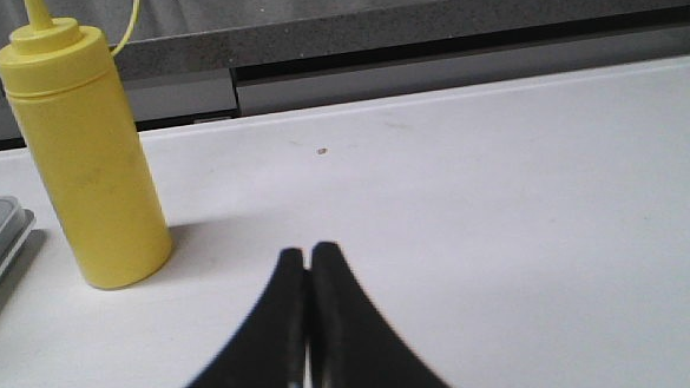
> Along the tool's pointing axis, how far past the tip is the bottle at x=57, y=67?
205 mm.
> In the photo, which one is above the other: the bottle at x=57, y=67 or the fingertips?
The bottle at x=57, y=67.
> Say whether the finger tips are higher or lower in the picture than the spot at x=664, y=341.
Higher.
